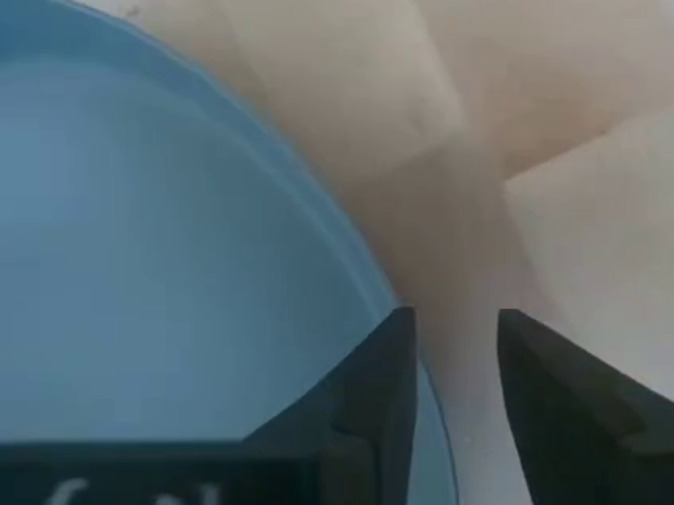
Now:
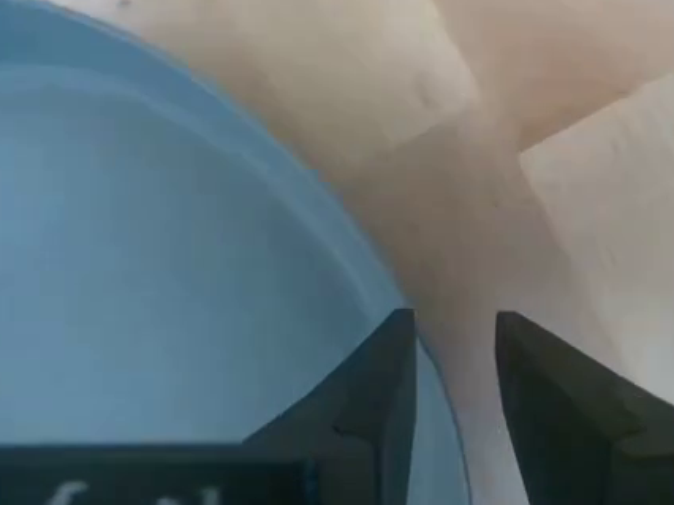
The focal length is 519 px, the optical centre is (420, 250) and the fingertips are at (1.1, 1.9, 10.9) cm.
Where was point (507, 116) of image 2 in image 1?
[492, 145]
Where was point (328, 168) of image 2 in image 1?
[331, 180]
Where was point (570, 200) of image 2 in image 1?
[547, 227]
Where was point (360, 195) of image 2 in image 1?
[361, 207]
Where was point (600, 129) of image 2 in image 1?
[578, 164]
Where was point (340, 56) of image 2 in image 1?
[341, 77]
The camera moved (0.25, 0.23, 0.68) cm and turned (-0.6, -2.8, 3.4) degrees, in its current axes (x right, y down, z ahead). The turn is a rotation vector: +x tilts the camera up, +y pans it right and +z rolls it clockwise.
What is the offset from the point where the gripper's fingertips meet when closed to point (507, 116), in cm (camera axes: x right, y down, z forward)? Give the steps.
Same point in image 1: (492, 145)
Lens distortion: small
Without the rotation = (492, 145) rotated by (0.6, 2.8, -3.4) degrees = (512, 134)
Parallax in y = 134 - 116 = 18 px
Pixels from centre = 134 - 250 = -116 px
Depth = (focal length × move down - pixels from centre × move ahead) / parallax = (519 × 0.23 - (-116) × 0.68) / 18 = (119.37 - (-78.88)) / 18 = 198.25 / 18 = 11.0 cm
Right of the camera = (x - centre x) × depth / focal length = (507 - 420) × 11.0 / 519 = 1.8 cm
Down from the camera = (y - centre y) × depth / focal length = (116 - 250) × 11.0 / 519 = -2.8 cm
From the fingertips = (right, down, depth) - fingertips = (1.8, -2.8, 11.0) - (1.1, 1.9, 10.9) = (0.7, -4.7, 0.1) cm
Is that point where the fingertips would close? no
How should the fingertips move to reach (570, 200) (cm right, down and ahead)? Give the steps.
Same point in image 1: (547, 227)
Lens distortion: small
Without the rotation = (547, 227) rotated by (0.6, 2.8, -3.4) degrees = (573, 213)
Parallax in y = 213 - 200 = 13 px
Pixels from centre = 213 - 250 = -37 px
Depth = (focal length × move down - pixels from centre × move ahead) / parallax = (519 × 0.23 - (-37) × 0.68) / 13 = (119.37 - (-25.16)) / 13 = 144.53 / 13 = 11.1 cm
Right of the camera = (x - centre x) × depth / focal length = (570 - 420) × 11.1 / 519 = 3.2 cm
Down from the camera = (y - centre y) × depth / focal length = (200 - 250) × 11.1 / 519 = -1.1 cm
From the fingertips = (right, down, depth) - fingertips = (3.2, -1.1, 11.1) - (1.1, 1.9, 10.9) = (2.1, -3.0, 0.2) cm
Is that point where the fingertips would close? no
